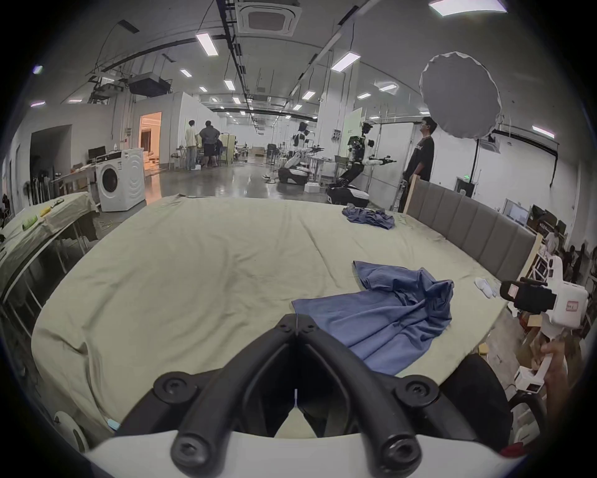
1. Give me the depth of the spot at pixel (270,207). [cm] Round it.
Its depth is about 95 cm.
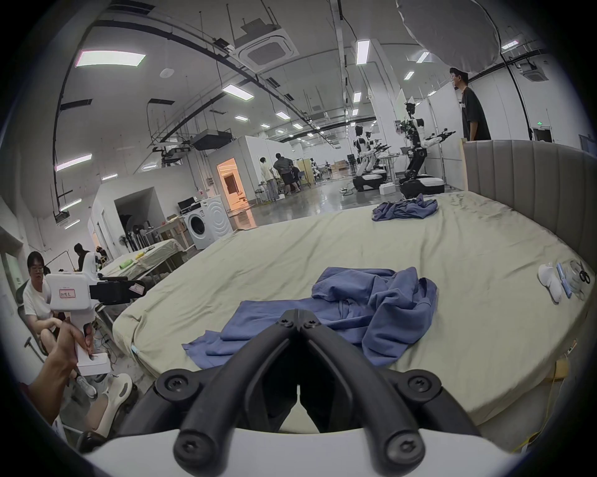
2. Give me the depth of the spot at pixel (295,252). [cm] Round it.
Its depth is about 72 cm.
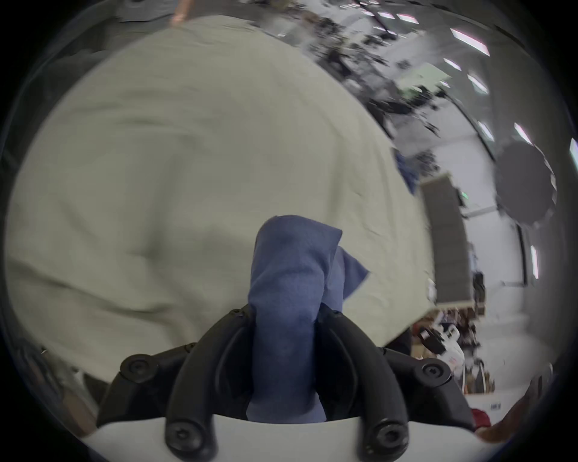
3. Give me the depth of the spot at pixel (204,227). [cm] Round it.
Its depth is about 17 cm.
